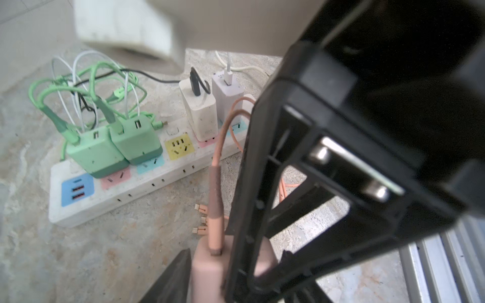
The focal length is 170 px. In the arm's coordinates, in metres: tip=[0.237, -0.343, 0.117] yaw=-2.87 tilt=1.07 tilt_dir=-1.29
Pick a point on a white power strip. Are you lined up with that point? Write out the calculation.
White power strip: at (157, 180)
Where the gripper would land if it went straight down: (232, 258)
Offset right in the picture ≈ -0.099 m
Offset up in the picture ≈ 0.094 m
Picture right, in the arm's axes = (cos(yaw), sin(yaw)) = (cos(-2.87), sin(-2.87)) = (-0.963, -0.268)
Picture up, in the arm's axes = (-sin(yaw), cos(yaw)) = (0.268, -0.963)
Move = offset right × picture right + offset up × picture up = -0.099 × (-0.963, -0.268) + 0.094 × (0.268, -0.963) = (0.121, -0.064) m
Goal = tip + move = (0.237, -0.343) + (0.121, -0.064) = (0.358, -0.407) m
Distance to move = √(0.121² + (-0.064)²) = 0.137 m
Lined up (within 0.02 m)? 0.137 ≥ 0.02, so no
